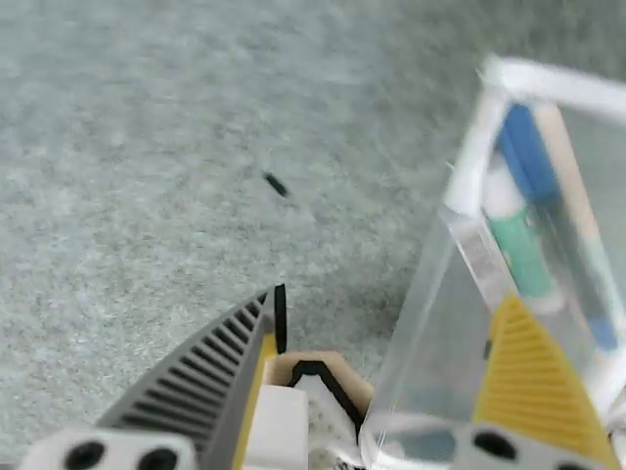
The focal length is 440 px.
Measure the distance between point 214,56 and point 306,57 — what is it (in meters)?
0.036

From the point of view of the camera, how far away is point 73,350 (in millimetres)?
244

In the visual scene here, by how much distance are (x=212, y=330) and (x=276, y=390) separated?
14.5 cm

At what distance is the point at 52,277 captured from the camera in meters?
0.222

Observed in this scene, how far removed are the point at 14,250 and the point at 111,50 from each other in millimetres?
111

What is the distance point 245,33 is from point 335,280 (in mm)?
119

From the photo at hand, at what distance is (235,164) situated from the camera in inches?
7.68

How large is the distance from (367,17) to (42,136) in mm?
143

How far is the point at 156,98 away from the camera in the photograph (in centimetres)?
18.2

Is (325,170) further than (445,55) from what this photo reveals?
Yes

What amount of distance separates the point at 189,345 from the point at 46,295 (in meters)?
0.166

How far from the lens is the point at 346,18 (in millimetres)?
169

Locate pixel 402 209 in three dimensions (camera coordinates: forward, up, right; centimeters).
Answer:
(20.4, 1.0, 4.5)

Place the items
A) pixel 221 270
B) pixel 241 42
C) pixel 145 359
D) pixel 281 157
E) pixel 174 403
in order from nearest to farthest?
pixel 174 403 → pixel 241 42 → pixel 281 157 → pixel 221 270 → pixel 145 359

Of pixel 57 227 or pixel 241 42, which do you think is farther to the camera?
pixel 57 227

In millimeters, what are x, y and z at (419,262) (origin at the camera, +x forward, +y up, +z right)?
(217, -15, 56)

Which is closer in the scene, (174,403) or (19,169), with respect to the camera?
(174,403)

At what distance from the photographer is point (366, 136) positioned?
7.43 inches

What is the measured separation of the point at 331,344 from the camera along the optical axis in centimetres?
24.2

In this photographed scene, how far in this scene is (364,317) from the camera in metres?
0.233

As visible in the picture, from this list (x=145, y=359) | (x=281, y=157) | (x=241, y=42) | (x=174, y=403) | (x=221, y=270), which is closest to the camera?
(x=174, y=403)

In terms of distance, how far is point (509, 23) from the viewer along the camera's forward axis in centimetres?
17.1

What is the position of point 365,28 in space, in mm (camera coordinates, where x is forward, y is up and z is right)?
(171, 77, 23)
